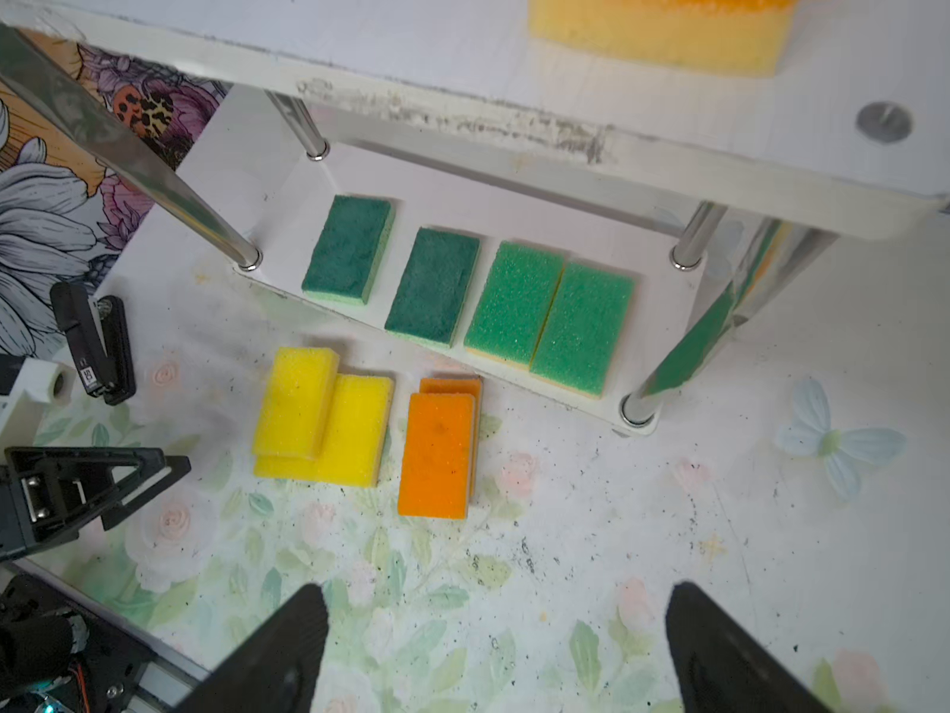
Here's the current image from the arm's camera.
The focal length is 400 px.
**What's the spacing between the jaw tips and the dark green sponges at (350, 250)?**
Measured from the fingertips, the dark green sponges at (350, 250) is 41.0 centimetres away.

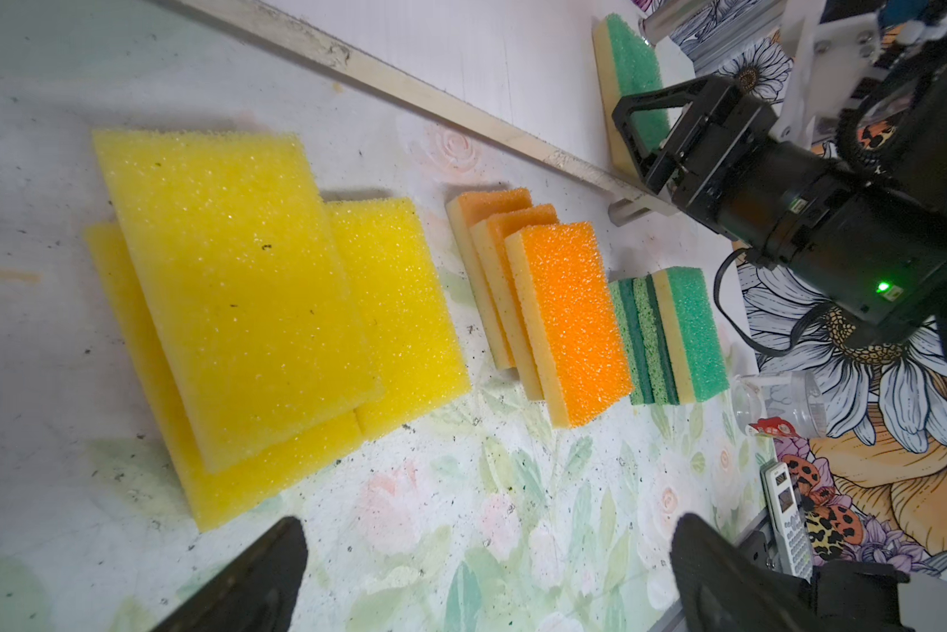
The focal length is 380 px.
**What's the spacing between the jaw tips and the yellow sponges at (229, 292)?**
Measured from the fingertips, the yellow sponges at (229, 292) is 12.3 centimetres away.

